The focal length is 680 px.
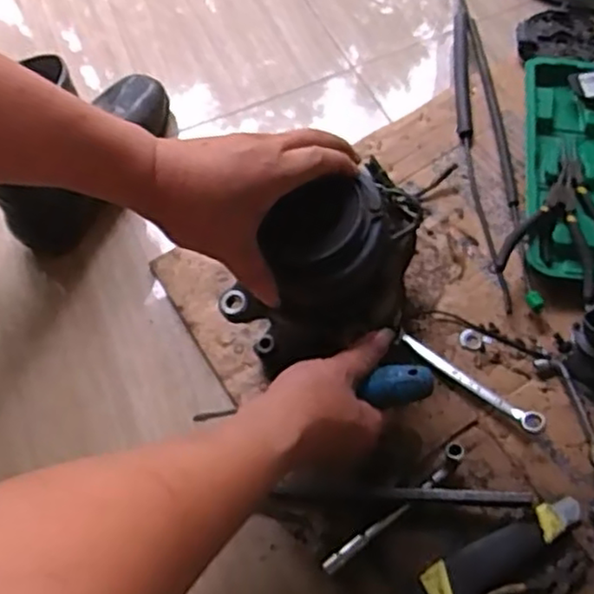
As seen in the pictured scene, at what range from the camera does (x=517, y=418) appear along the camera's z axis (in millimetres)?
593

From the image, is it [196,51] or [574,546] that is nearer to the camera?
[574,546]

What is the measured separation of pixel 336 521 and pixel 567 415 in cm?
22.6

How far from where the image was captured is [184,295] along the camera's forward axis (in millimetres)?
703

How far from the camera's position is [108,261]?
0.739 metres

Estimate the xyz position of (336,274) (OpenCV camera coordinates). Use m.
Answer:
(0.027, -0.016, 0.476)

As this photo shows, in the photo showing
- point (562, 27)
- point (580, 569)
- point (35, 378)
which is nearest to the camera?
point (580, 569)

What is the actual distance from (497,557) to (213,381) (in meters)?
0.294

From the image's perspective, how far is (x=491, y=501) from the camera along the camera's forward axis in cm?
55.5

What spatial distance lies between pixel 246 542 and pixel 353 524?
0.310 feet

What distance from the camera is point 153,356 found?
26.91 inches

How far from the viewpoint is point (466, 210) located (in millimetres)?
723

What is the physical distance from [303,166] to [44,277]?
407 millimetres

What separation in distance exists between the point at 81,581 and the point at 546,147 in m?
0.657

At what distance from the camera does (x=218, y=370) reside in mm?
668

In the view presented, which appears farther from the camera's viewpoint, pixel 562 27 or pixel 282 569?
pixel 562 27

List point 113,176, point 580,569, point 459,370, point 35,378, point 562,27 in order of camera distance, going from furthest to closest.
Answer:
point 562,27
point 35,378
point 459,370
point 580,569
point 113,176

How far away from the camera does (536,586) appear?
0.538 metres

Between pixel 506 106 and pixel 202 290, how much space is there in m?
0.412

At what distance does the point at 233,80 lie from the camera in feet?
2.827

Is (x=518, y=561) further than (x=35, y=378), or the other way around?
(x=35, y=378)

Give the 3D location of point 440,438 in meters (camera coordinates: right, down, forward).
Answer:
(0.128, 0.125, 0.609)

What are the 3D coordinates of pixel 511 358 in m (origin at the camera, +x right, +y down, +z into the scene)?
(0.202, 0.058, 0.637)
